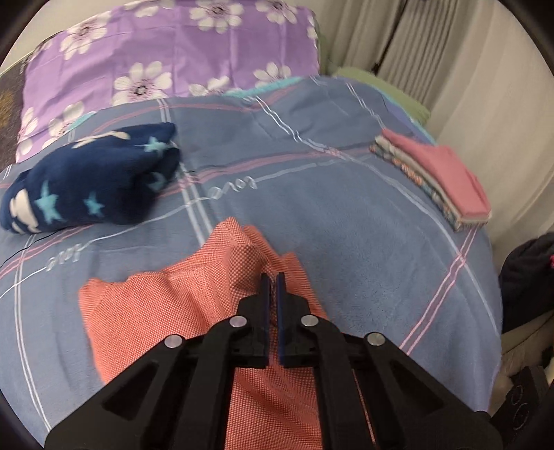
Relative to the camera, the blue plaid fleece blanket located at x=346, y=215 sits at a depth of twenty-six centimetres.
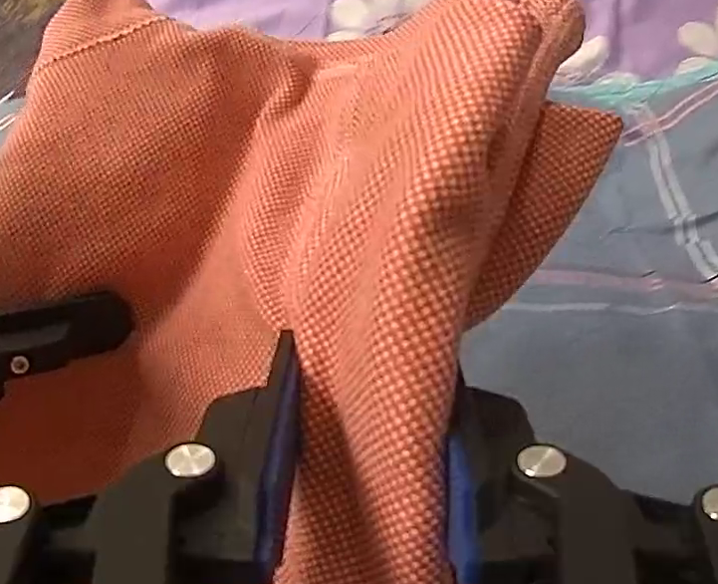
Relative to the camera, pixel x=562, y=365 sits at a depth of thirty-two centimetres.
